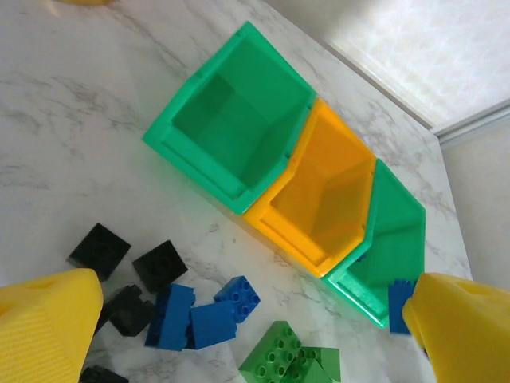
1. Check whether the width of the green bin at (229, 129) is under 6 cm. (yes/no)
No.
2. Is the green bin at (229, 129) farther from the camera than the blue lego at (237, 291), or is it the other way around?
green bin
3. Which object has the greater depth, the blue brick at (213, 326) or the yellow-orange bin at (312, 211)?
yellow-orange bin
